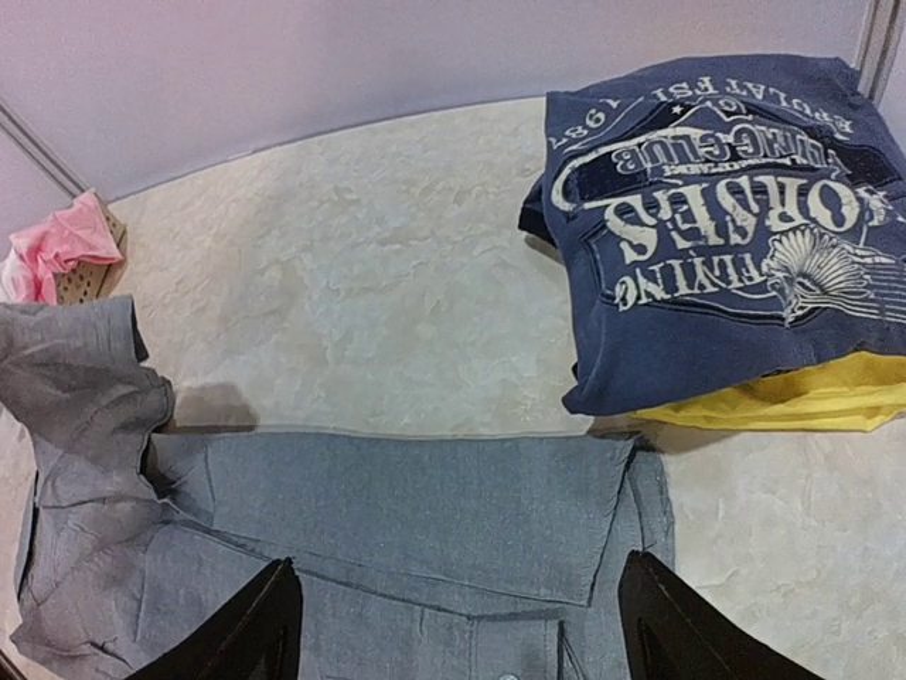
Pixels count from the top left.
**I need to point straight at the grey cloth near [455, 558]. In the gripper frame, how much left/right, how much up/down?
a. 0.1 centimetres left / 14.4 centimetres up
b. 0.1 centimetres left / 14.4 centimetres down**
b

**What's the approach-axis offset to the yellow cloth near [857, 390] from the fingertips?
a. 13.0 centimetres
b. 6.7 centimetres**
a

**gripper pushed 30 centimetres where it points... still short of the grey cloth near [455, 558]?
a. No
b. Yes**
a

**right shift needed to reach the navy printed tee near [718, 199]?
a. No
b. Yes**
b

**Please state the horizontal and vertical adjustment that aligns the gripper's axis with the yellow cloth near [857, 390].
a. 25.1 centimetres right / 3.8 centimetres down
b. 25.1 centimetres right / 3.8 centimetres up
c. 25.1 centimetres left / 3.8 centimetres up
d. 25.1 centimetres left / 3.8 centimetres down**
a

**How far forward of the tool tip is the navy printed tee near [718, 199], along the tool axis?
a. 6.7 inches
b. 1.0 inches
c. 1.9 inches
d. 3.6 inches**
a

